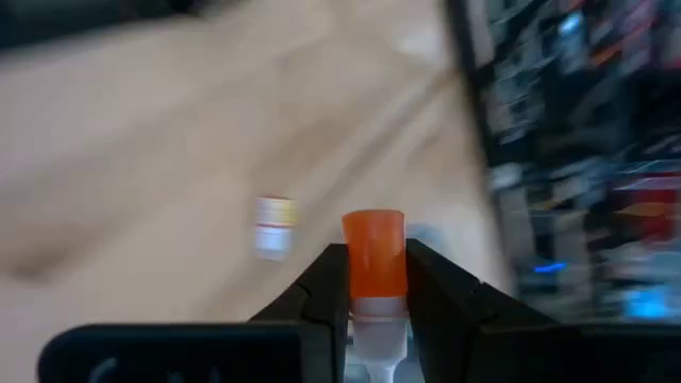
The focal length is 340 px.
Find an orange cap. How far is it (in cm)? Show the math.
Location: (372, 227)
Opposite edges: (372, 209), (377, 295)
Size in pixels = √((377 - 372)² + (295 - 209)²) = 86 px
True size ≈ 2.3 cm
Distance from the camera = focal length × true size / size in pixels = 340 × 2.3 / 86 = 9.1 cm
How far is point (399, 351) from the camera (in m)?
0.10
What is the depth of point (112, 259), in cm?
18.9
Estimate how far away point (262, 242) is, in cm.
26.6
